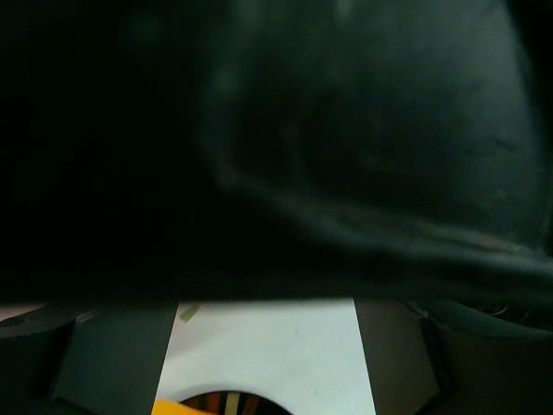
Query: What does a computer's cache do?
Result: It keeps frequently used data close at hand so it can be accessed faster.
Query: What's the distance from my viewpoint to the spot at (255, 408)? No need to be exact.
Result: About 34cm.
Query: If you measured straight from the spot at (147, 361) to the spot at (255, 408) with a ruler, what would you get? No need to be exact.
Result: About 27cm.
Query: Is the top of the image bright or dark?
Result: The top of the image is very dark and blurry.
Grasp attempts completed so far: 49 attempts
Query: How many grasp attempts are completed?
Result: 49 attempts
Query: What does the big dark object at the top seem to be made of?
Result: Plastic
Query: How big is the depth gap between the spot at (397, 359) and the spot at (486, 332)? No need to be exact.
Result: About 3cm.
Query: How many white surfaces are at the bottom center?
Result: One
